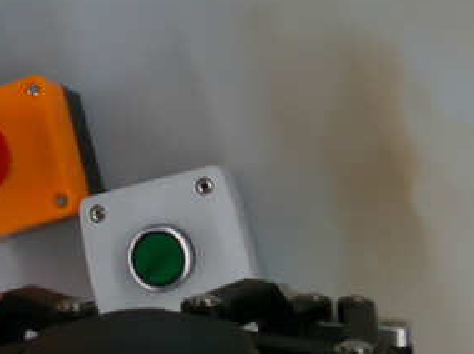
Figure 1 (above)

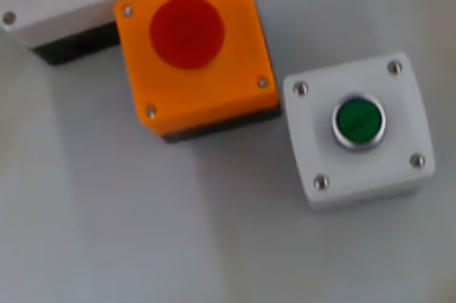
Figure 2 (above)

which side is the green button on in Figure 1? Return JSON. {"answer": "left"}
